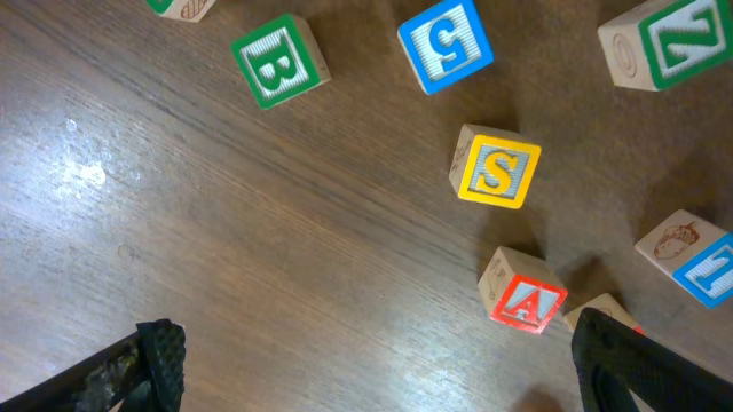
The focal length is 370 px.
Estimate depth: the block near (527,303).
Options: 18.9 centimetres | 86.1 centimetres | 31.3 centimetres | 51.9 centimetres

18.9 centimetres

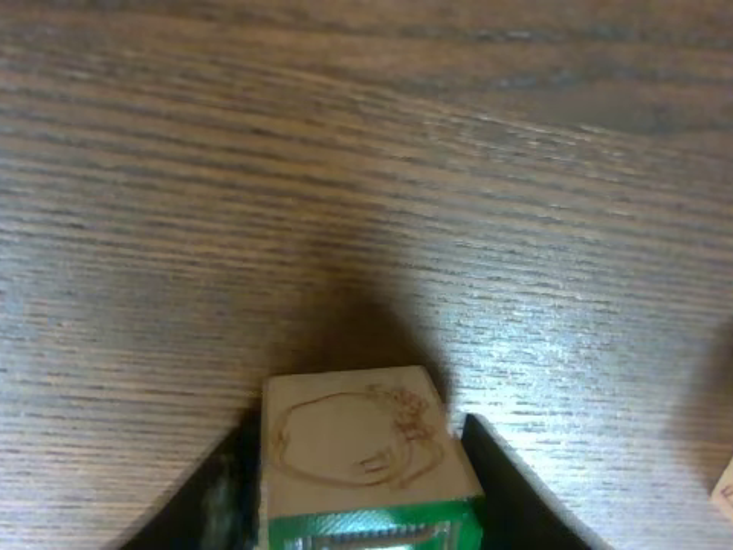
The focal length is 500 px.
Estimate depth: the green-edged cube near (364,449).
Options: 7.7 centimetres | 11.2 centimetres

7.7 centimetres

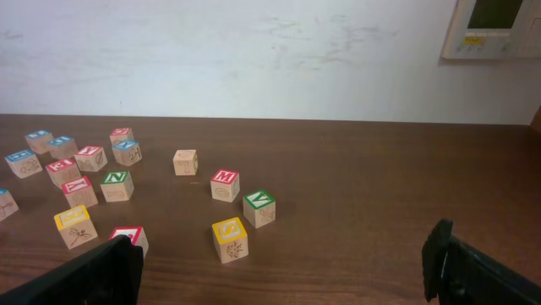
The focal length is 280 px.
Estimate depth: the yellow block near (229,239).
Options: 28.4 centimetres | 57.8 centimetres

28.4 centimetres

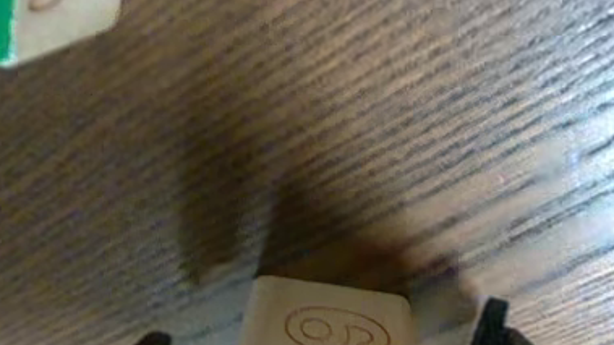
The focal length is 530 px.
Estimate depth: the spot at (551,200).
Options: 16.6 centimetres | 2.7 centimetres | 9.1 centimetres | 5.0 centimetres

9.1 centimetres

